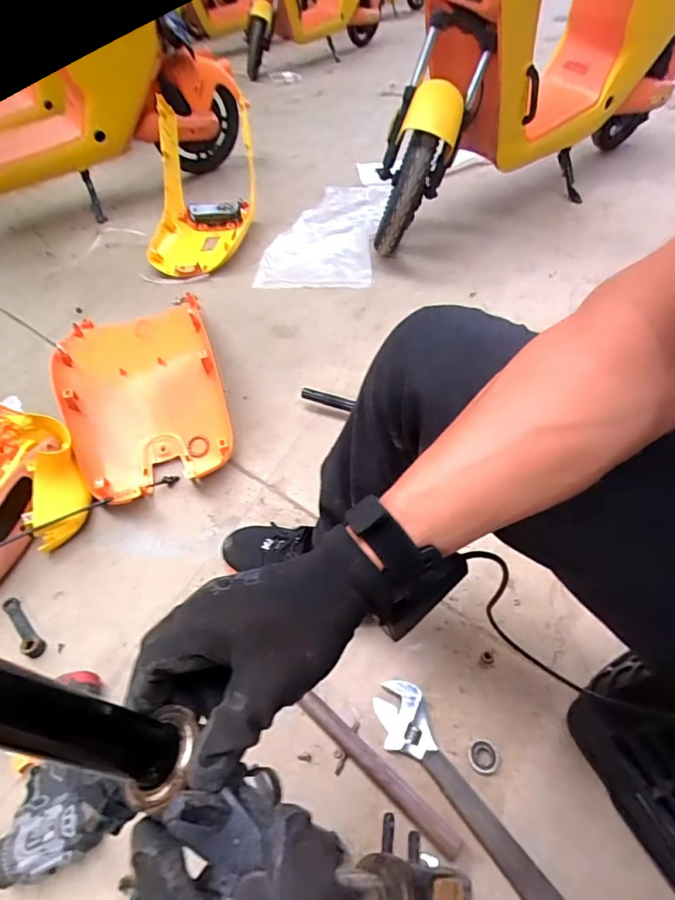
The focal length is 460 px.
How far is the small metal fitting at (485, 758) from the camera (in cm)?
56.2
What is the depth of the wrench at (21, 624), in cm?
72.1
